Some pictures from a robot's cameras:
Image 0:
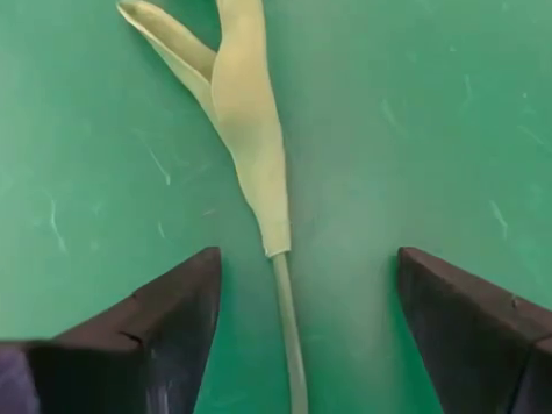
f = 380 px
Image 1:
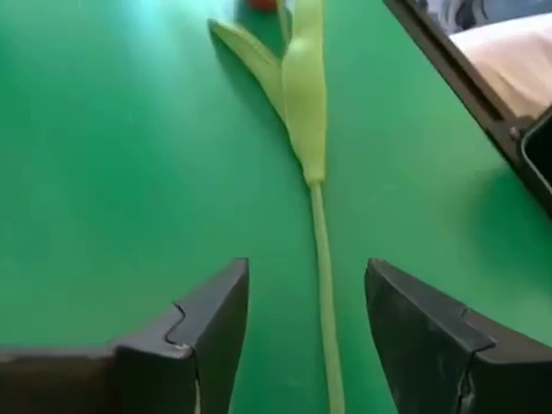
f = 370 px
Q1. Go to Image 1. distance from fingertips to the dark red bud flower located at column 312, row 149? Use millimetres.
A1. Approximately 60 mm.

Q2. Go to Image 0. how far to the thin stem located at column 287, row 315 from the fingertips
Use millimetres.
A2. Approximately 16 mm.

